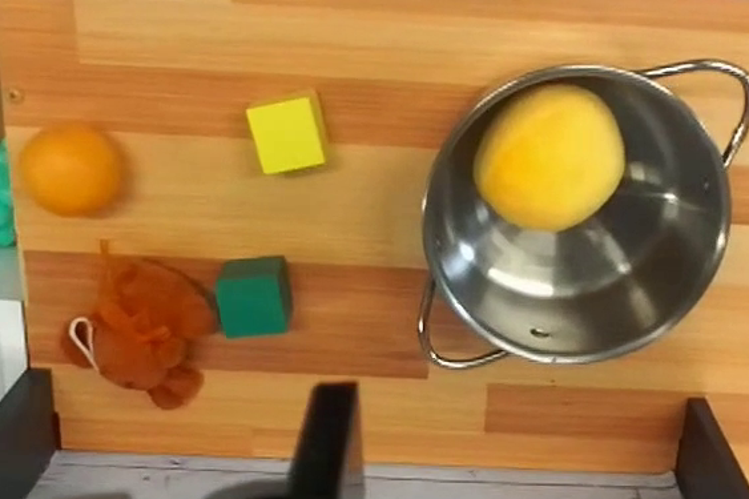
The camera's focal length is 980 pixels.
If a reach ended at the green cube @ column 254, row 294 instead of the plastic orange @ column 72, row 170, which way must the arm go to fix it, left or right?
left
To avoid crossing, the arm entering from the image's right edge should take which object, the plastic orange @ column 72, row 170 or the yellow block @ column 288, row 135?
the yellow block
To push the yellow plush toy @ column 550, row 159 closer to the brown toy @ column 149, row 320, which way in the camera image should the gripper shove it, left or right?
left
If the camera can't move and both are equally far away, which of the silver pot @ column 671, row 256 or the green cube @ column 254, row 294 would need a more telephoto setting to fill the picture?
the green cube
